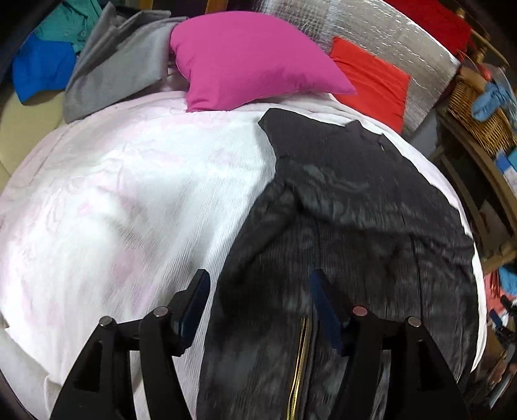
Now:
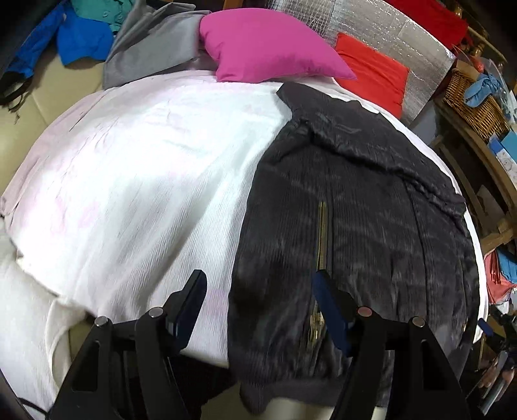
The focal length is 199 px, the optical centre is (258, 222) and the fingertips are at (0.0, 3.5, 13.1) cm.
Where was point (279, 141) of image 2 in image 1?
[253, 225]
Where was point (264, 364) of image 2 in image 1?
out of view
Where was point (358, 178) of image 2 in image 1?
[359, 259]
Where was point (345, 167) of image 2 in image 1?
[342, 244]
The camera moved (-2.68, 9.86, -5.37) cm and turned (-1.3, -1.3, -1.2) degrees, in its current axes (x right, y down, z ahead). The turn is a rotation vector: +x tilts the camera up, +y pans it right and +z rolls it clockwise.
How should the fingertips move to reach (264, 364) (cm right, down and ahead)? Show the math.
In image 1: out of view, so can't triangulate
Depth ≈ 12.7 cm
Right of the camera ≈ 0.5 cm
Down from the camera ≈ 11.2 cm
From the fingertips = (right, down, depth) - fingertips = (0.5, 11.2, 12.7) - (0.0, 3.5, 13.1) = (0.5, 7.7, -0.4) cm
Would the fingertips close on that exact spot? no
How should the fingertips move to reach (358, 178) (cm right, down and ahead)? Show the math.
In image 1: (359, 259)
Lens distortion: too large to triangulate
Depth ≈ 23.7 cm
Right of the camera ≈ 13.4 cm
Down from the camera ≈ -5.8 cm
From the fingertips = (right, down, depth) - fingertips = (13.4, -5.8, 23.7) - (0.0, 3.5, 13.1) = (13.4, -9.3, 10.6) cm
Would the fingertips close on that exact spot? no
